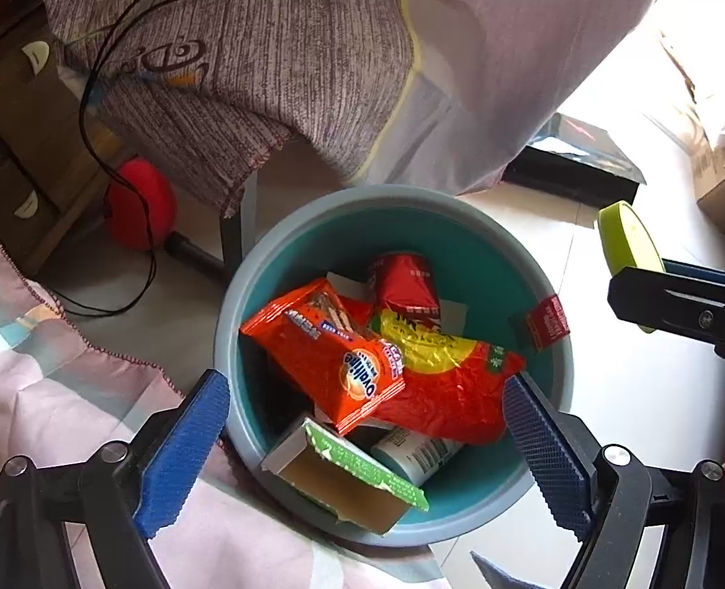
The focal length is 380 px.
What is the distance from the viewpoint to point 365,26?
0.854 ft

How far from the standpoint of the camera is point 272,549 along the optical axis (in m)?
0.13

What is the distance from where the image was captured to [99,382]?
14.1cm

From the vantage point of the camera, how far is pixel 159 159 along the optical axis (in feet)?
0.88

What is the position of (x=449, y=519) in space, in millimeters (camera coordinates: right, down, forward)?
(51, 133, 192)

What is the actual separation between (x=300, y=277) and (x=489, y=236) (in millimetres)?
147

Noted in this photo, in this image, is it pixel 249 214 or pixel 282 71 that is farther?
pixel 249 214

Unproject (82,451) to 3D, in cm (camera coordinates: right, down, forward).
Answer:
(-10.4, 6.0, 10.5)

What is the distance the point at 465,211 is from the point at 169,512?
25.2 centimetres

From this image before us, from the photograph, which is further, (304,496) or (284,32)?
(284,32)

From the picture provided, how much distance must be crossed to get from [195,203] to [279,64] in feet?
1.78

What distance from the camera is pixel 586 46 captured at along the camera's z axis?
0.29 meters

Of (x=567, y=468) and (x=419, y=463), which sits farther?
(x=419, y=463)

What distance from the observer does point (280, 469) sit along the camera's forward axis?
15.8cm

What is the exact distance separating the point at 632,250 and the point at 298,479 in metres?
0.17

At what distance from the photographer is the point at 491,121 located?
420mm

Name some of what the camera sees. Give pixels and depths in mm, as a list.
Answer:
- bin (499,245): 264 mm

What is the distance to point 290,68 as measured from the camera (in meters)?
0.24
